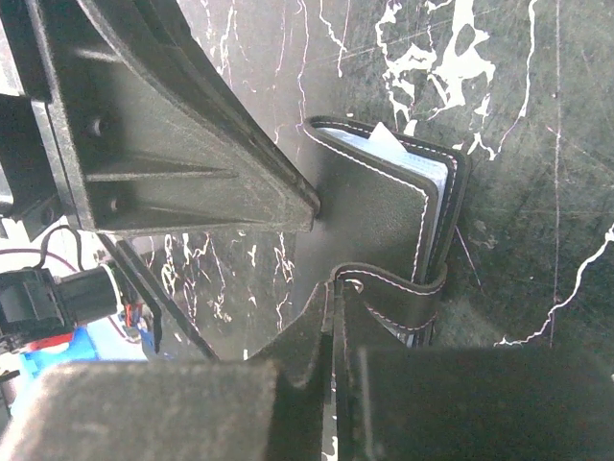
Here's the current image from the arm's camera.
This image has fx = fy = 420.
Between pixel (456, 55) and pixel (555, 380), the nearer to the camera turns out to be pixel (555, 380).
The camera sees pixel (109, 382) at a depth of 3.3 cm.
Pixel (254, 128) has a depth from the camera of 15.6 cm.
